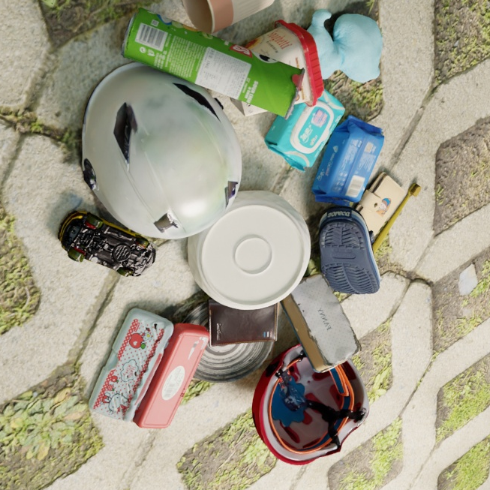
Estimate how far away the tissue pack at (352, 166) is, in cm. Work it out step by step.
Edge pixels: (362, 120), (329, 203)
Physical size across the view ≈ 15.4 cm
Apparent size = √((362 − 329)² + (203 − 120)²) = 89 px
Focal length ≈ 690 px
Depth = focal length × physical size / apparent size = 690 × 15.4 / 89 = 119.4 cm
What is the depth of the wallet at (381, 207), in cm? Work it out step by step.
Edge pixels: (400, 185), (367, 228)
Physical size across the view ≈ 10.2 cm
Apparent size = √((400 − 367)² + (228 − 185)²) = 54 px
Depth = focal length × physical size / apparent size = 690 × 10.2 / 54 = 130.3 cm
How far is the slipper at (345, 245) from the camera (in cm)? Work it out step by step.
Edge pixels: (335, 206), (355, 294)
Physical size across the view ≈ 16.5 cm
Apparent size = √((355 − 335)² + (294 − 206)²) = 90 px
Depth = focal length × physical size / apparent size = 690 × 16.5 / 90 = 126.5 cm
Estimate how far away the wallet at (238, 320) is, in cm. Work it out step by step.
Edge pixels: (208, 322), (277, 322)
Physical size across the view ≈ 11.9 cm
Apparent size = 277 − 208 = 69 px
Depth = focal length × physical size / apparent size = 690 × 11.9 / 69 = 119.0 cm
